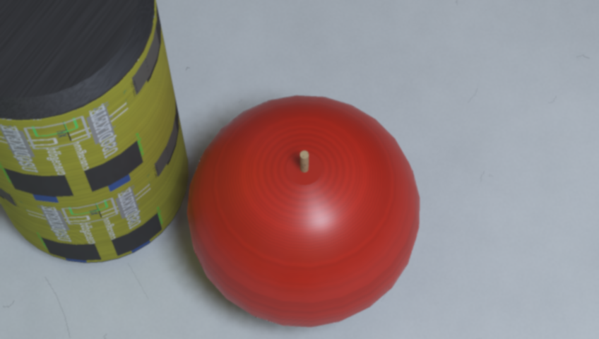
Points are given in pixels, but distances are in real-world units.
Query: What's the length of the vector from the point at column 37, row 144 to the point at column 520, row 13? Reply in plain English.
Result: Close to 21.0 centimetres.
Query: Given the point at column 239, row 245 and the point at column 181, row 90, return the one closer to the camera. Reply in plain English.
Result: The point at column 239, row 245.
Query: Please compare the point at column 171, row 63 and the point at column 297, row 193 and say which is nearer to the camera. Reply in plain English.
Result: The point at column 297, row 193.
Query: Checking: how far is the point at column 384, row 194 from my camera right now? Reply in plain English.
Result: About 37.8 centimetres from the camera.
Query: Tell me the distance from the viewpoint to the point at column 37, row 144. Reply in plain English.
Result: 34.0 centimetres, roughly.
